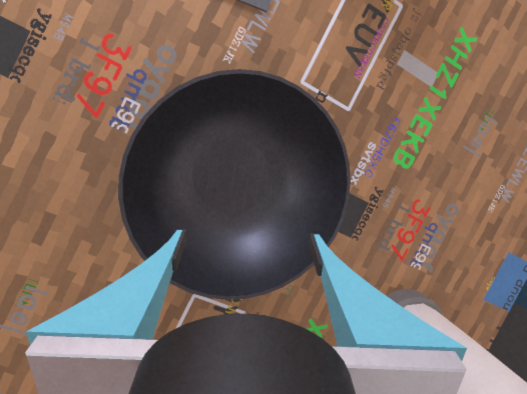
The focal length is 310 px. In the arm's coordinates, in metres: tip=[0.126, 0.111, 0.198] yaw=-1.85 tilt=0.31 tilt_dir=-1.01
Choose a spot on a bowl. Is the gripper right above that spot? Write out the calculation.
Bowl: at (234, 182)
Going straight down, the gripper lands at: (216, 177)
Error right in the picture ≈ 0.018 m
Error up in the picture ≈ -0.005 m
Picture right, in the arm's axes = (cos(yaw), sin(yaw)) = (cos(-1.85), sin(-1.85)) = (-0.276, -0.961)
Picture up, in the arm's axes = (-sin(yaw), cos(yaw)) = (0.961, -0.276)
Move = error right * picture right + error up * picture up = 0.018 * (-0.276, -0.961) + (-0.005) * (0.961, -0.276) = (-0.010, -0.016) m
Goal = tip + move = (0.126, 0.111) + (-0.010, -0.016) = (0.116, 0.095) m
Length of the move = sqrt((-0.010)^2 + (-0.016)^2) = 0.019 m
Lined up (within 0.02 m)? 0.019 < 0.02, so yes
